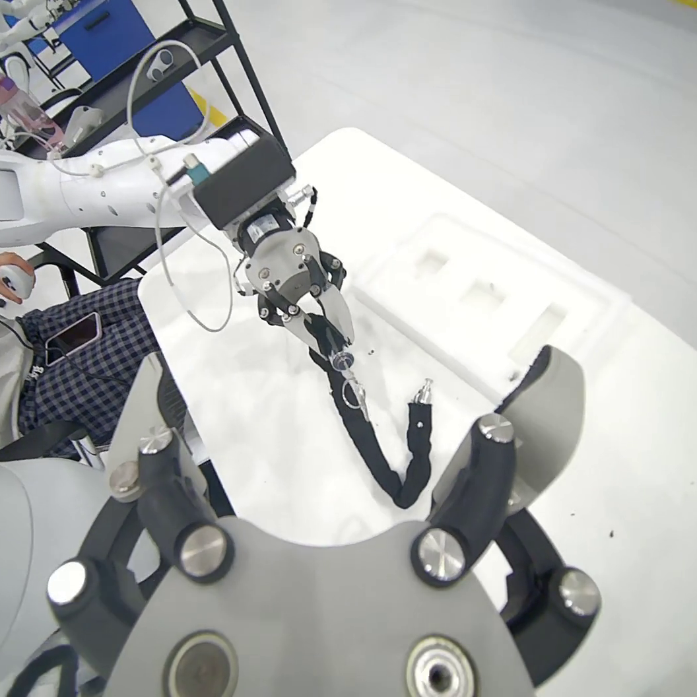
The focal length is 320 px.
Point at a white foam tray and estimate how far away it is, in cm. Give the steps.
Position in the image: (478, 301)
Endpoints: (392, 249), (596, 369)
Size in the image = sqrt((596 - 392)^2 + (369 - 249)^2) = 237 px
Actual size ≈ 32.6 cm
Depth = focal length * actual size / size in the image = 320 * 32.6 / 237 = 44.0 cm
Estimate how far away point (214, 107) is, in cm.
200.1
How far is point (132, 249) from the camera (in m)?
1.05
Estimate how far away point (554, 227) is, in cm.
110.4
